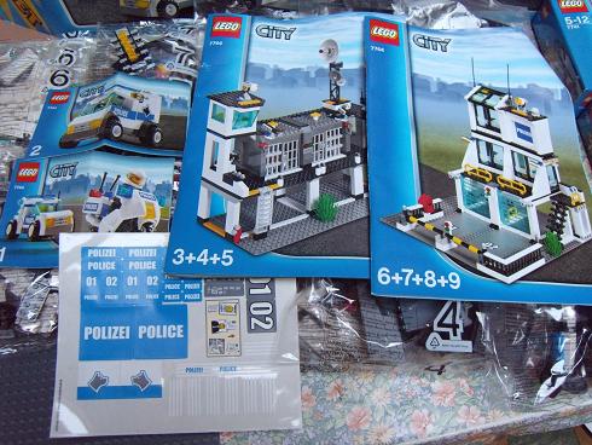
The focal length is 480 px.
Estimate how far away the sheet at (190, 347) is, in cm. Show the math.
Opposite edges: (57, 335), (299, 335)
Actual size: about 20.8 cm
Apparent size = 299 - 57 = 242 px
Depth = focal length * actual size / apparent size = 480 * 20.8 / 242 = 41.3 cm
